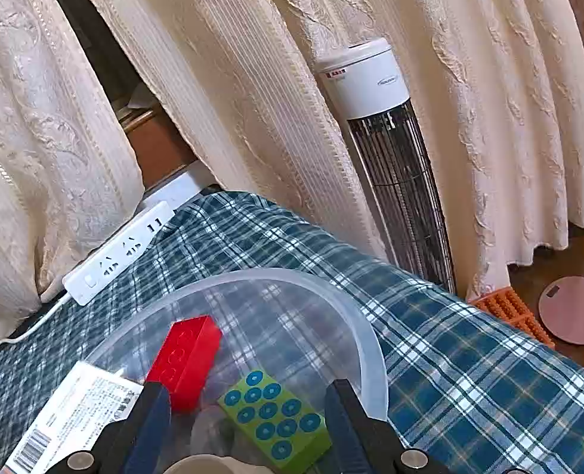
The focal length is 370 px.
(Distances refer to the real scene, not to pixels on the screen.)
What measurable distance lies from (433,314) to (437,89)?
2.060ft

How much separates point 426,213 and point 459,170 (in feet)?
0.638

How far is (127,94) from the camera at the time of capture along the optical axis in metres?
0.563

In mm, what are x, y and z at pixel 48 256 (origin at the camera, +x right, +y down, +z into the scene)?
(-383, 19, 489)

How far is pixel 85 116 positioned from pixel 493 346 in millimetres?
474

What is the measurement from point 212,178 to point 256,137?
114mm

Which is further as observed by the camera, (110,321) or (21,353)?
(21,353)

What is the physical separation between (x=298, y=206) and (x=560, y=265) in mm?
997

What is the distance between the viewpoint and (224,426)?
0.578 ft

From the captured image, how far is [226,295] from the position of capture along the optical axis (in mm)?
247

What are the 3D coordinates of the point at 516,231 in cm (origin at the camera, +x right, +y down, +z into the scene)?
(67.8, -4.3, 96.3)

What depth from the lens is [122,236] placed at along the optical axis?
46.2 cm

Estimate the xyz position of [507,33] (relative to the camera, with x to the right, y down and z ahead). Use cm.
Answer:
(55.7, -54.0, 71.6)

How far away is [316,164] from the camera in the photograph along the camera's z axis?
1.692ft

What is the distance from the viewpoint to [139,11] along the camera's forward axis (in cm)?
45.4

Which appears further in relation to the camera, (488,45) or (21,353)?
(488,45)

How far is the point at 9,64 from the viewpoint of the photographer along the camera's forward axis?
0.314m

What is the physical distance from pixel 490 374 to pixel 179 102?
0.526m

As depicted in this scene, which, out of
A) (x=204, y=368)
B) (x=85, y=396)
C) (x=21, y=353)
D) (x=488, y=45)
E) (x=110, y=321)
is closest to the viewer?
(x=85, y=396)

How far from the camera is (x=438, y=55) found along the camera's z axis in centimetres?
60.0

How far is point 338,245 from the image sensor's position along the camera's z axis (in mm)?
277

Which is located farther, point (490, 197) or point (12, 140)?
point (490, 197)

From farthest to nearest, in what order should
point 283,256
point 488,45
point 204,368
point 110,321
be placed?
1. point 488,45
2. point 110,321
3. point 283,256
4. point 204,368
